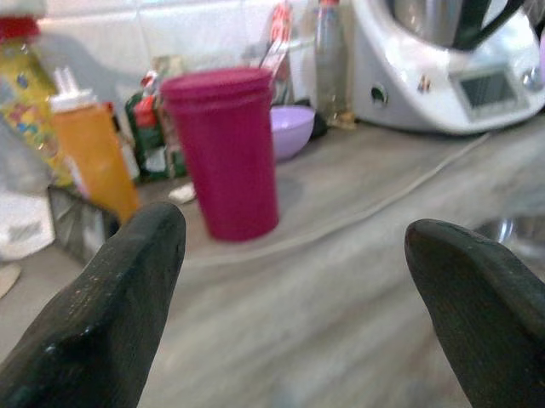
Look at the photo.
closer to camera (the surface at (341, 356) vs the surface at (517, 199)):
The surface at (341, 356)
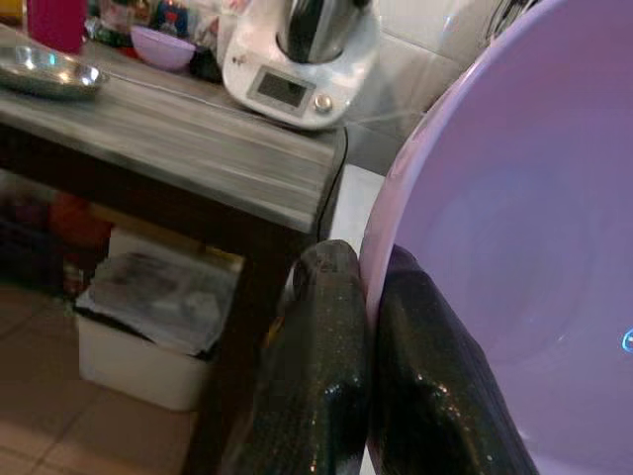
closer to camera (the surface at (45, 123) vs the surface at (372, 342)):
The surface at (372, 342)
